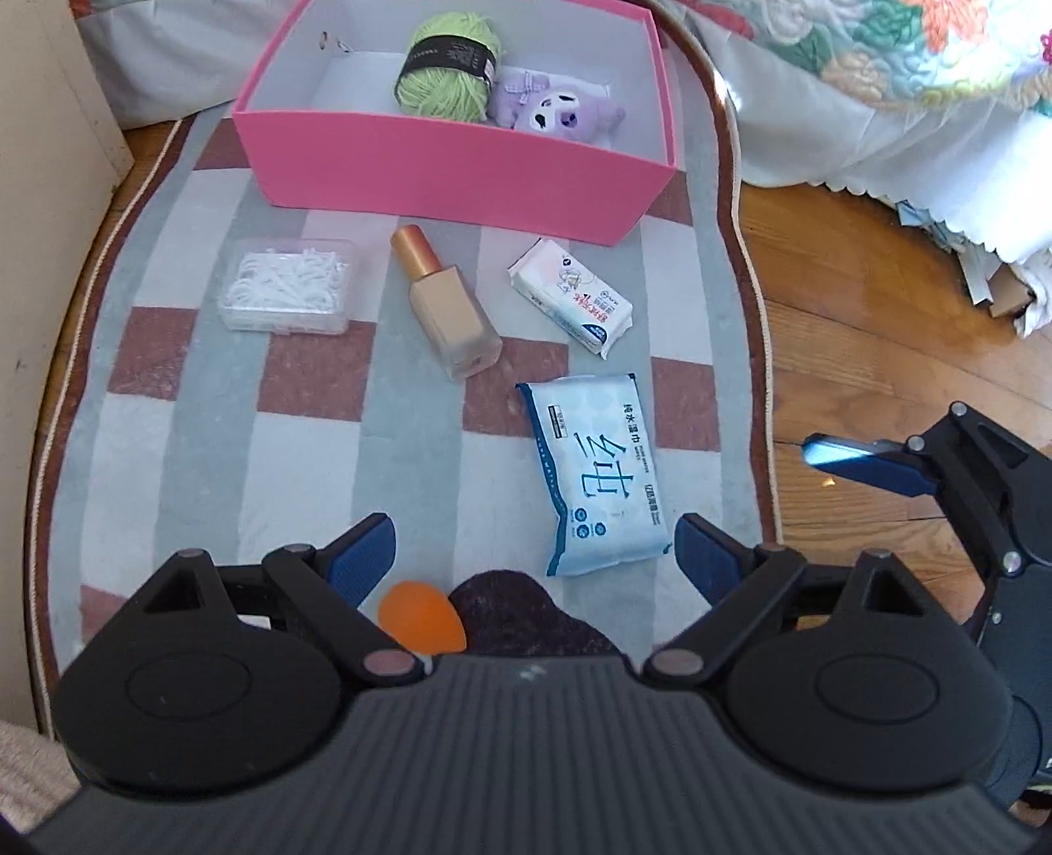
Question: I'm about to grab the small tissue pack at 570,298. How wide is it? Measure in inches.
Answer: My estimate is 1.8 inches.

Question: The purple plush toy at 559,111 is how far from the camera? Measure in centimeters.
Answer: That's 35.2 centimeters.

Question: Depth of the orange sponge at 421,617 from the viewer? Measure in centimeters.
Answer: 25.9 centimeters from the camera.

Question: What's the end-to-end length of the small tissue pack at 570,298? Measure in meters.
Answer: That's around 0.092 meters.

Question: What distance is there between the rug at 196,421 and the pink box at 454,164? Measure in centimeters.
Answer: It's about 23.7 centimeters.

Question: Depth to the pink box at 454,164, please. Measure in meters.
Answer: I'd say 0.285 meters.

